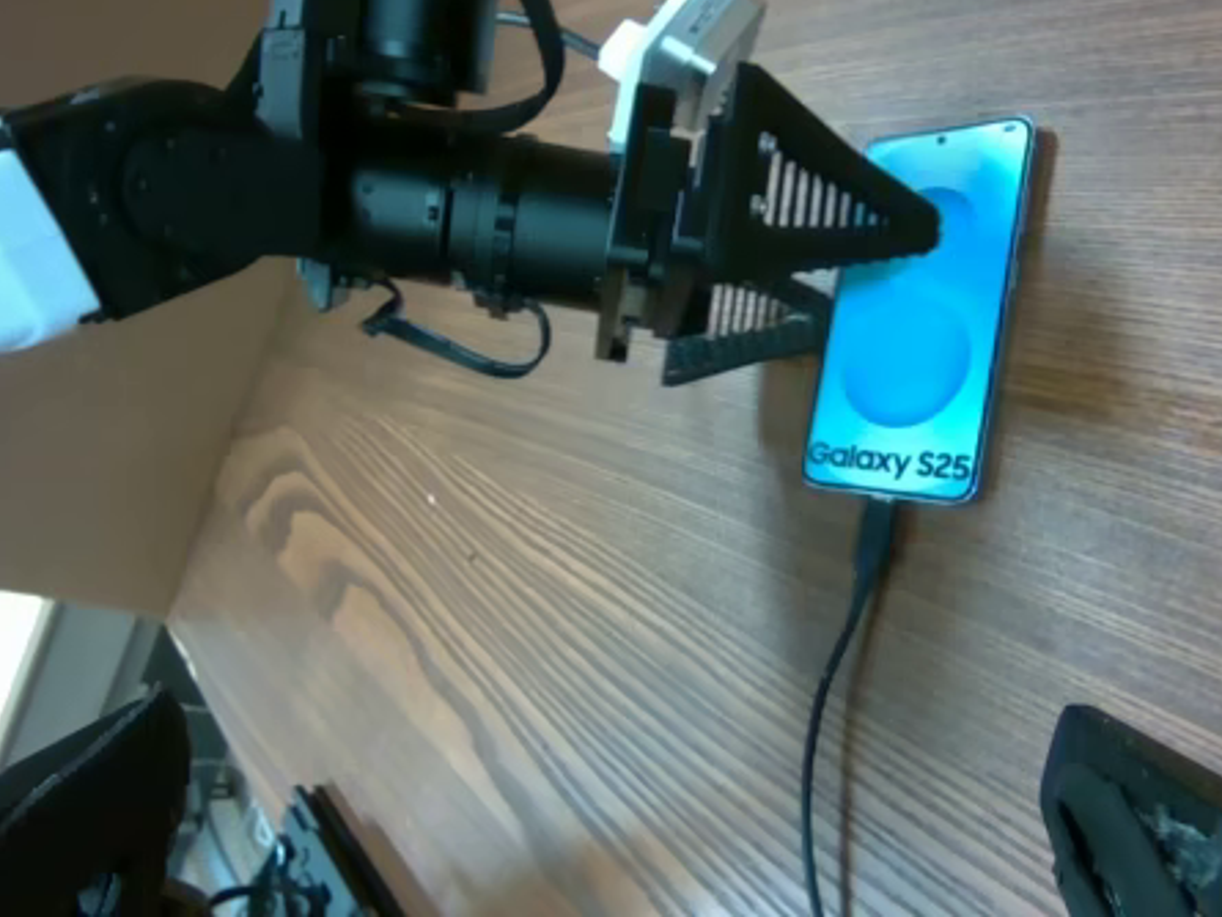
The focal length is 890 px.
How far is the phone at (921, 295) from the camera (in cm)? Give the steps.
True size ≈ 14.4 cm
Endpoints: (889, 492), (949, 129)
Apparent size = sqrt((949 - 889)^2 + (492 - 129)^2) = 368 px
Distance = focal length * true size / apparent size = 890 * 14.4 / 368 = 34.8 cm
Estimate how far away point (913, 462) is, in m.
0.32
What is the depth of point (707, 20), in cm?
30.6
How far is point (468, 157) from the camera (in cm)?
28.4
